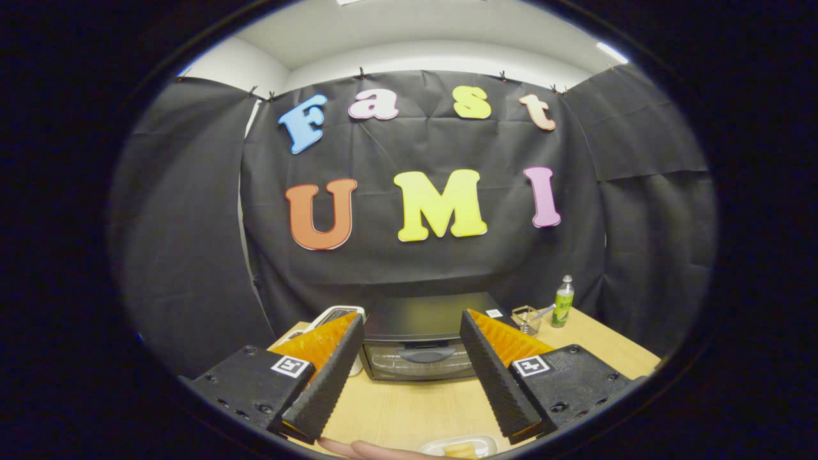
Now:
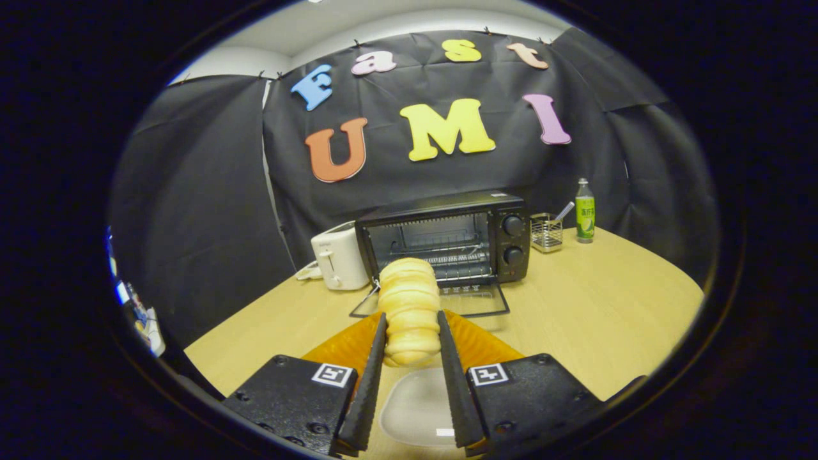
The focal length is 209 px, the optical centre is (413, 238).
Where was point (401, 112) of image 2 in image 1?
[395, 179]
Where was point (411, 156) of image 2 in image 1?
[401, 235]
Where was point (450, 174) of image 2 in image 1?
[437, 257]
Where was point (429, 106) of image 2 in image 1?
[425, 175]
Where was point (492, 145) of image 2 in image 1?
[483, 229]
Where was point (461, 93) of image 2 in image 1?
[461, 161]
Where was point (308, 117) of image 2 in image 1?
[292, 162]
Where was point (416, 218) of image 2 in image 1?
[420, 348]
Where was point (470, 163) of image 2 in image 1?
[458, 247]
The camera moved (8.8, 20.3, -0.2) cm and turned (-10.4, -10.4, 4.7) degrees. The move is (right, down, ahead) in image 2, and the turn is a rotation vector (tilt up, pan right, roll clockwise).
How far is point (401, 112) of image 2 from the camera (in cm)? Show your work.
Same point in image 1: (395, 179)
Lens distortion: too large to triangulate
Estimated depth ≈ 72.2 cm
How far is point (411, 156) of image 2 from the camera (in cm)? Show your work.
Same point in image 1: (401, 235)
Lens distortion: too large to triangulate
Estimated depth ≈ 74.3 cm
